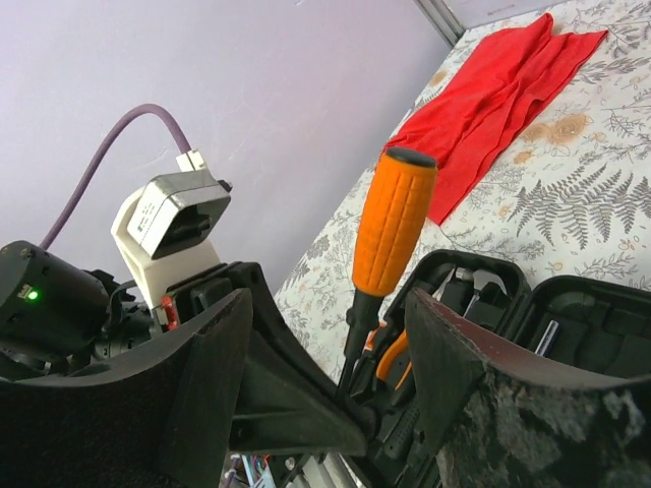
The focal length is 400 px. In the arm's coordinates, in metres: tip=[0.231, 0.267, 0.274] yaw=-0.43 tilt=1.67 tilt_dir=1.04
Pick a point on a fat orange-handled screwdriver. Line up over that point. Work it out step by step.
Fat orange-handled screwdriver: pixel (399, 198)
Going straight down, the gripper lands at: (609, 476)
Gap right in the image ≈ 0.036 m (measured parallel to the ground, though from here the point appears left of the landing spot)
Gap up in the image ≈ 0.031 m
Image right, in the arm's axes = (cos(yaw), sin(yaw)) = (cos(-0.43), sin(-0.43)) = (0.909, -0.417)
Image up, in the arm's axes = (-sin(yaw), cos(yaw)) = (0.417, 0.909)
Move = gap right · image right + gap up · image up = 0.036 · (0.909, -0.417) + 0.031 · (0.417, 0.909) = (0.046, 0.013) m
Target = tip + move = (0.231, 0.267) + (0.046, 0.013) = (0.277, 0.280) m
Length of the move = √(0.046² + 0.013²) = 0.048 m
Lined up already (within 0.02 m)? 0.048 ≥ 0.02, so no
